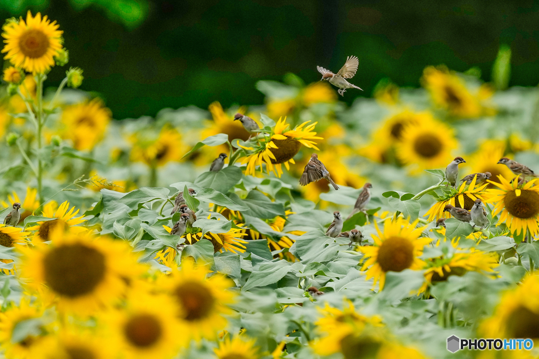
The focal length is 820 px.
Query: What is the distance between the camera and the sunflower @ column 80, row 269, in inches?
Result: 73.3 in
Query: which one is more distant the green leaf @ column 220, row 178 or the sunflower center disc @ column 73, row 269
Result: the green leaf
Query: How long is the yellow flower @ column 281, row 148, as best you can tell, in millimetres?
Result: 277 mm
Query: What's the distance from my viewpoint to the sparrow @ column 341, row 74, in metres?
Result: 2.814 m
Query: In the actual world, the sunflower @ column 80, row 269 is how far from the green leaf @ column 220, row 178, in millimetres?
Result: 911 mm
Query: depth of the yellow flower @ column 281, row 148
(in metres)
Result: 2.636 m
